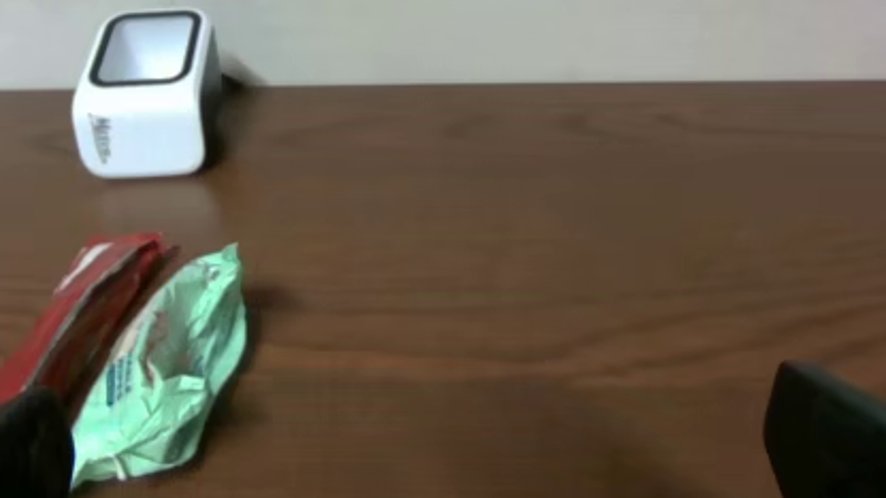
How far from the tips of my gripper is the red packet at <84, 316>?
27.3 cm
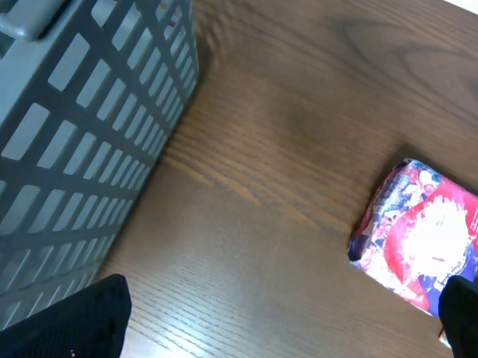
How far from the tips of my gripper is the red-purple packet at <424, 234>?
26.8 cm
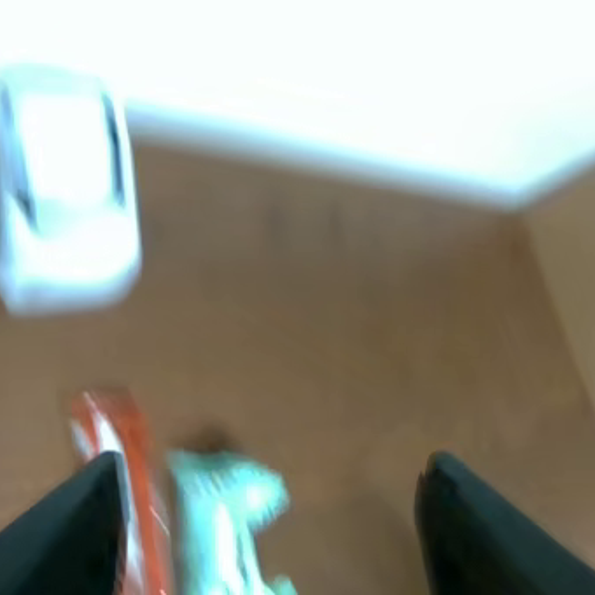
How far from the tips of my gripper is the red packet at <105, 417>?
29.3 cm
